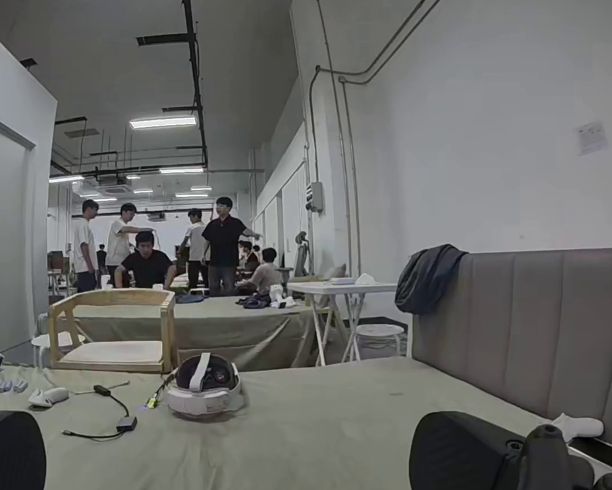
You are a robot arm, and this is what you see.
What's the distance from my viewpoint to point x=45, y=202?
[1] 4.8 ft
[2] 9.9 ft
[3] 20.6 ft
2

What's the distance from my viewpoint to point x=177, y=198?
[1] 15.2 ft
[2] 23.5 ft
2

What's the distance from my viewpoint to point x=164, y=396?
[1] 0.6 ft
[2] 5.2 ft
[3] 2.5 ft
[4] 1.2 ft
3

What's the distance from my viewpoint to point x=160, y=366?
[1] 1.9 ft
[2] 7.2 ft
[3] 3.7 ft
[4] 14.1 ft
3

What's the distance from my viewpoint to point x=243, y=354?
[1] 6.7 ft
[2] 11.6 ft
1

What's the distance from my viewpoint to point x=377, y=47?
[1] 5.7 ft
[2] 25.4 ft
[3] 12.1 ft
3

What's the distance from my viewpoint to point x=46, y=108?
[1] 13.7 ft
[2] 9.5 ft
2

